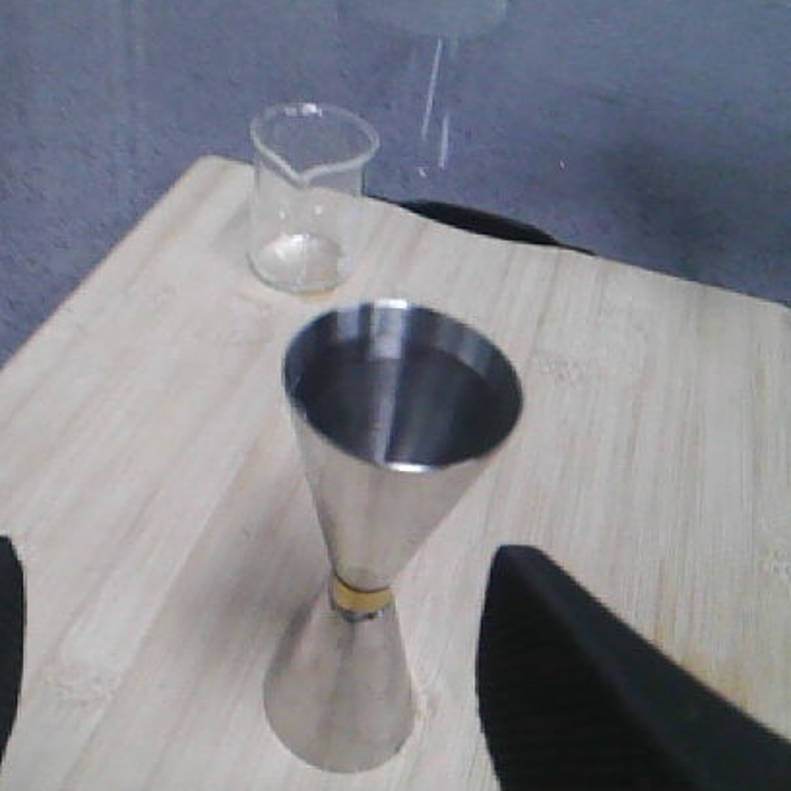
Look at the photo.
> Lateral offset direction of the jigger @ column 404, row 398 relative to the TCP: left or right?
Confirmed: right.
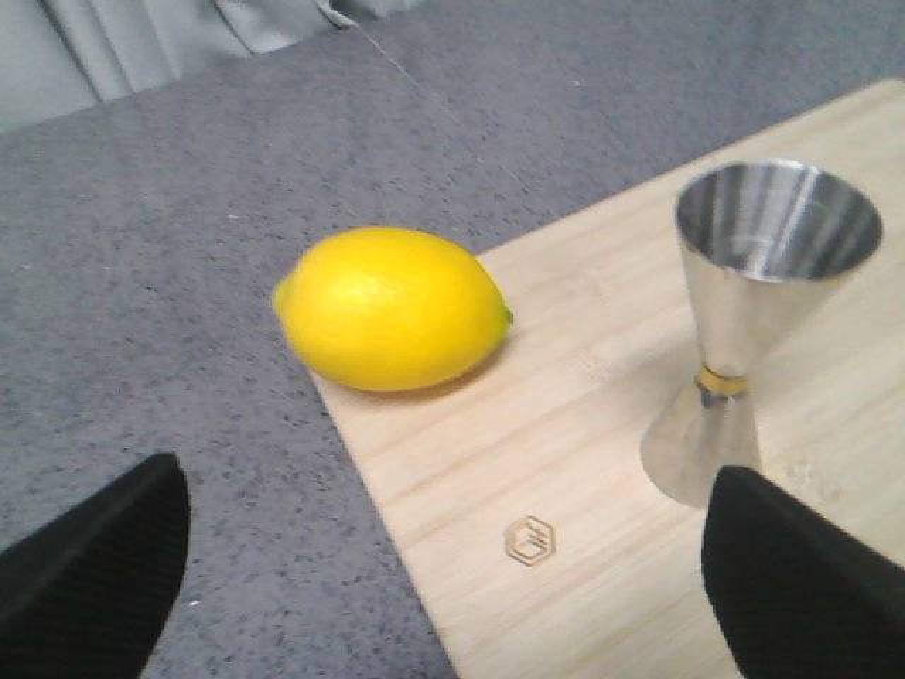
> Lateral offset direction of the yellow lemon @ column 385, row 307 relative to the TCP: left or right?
Confirmed: left.
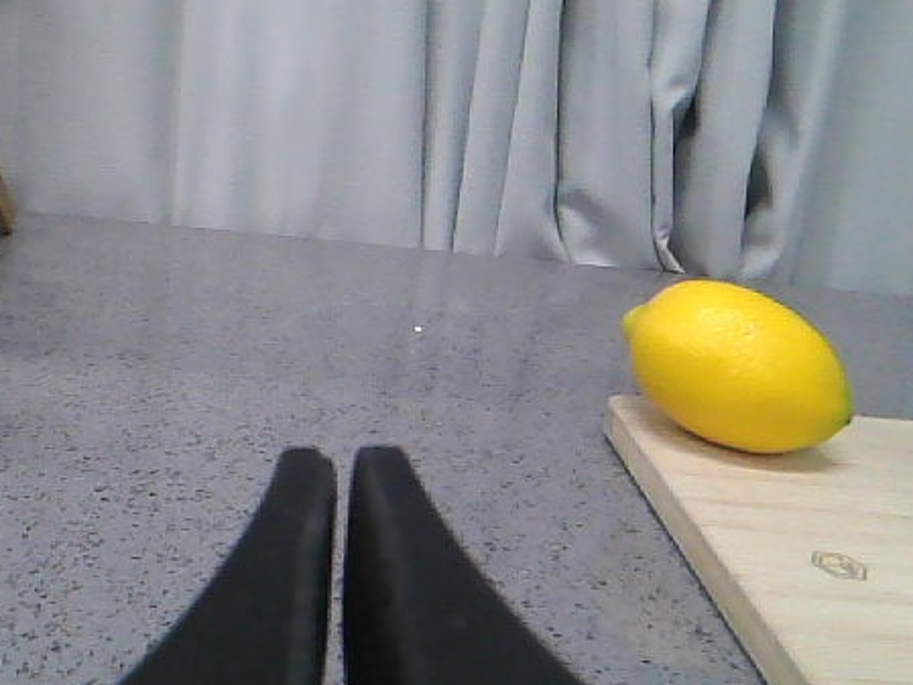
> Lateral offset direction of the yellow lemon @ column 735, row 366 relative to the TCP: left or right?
Confirmed: right.
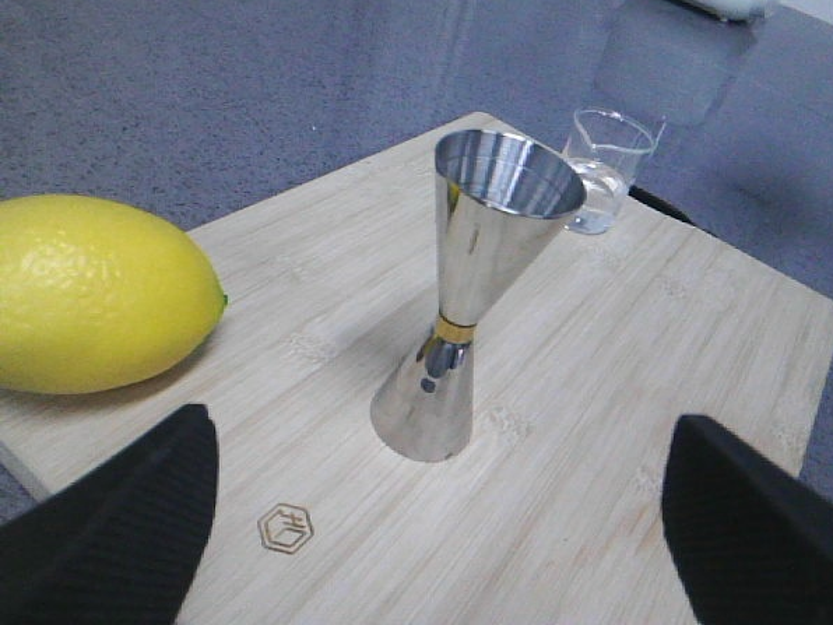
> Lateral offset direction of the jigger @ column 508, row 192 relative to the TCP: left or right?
Confirmed: right.
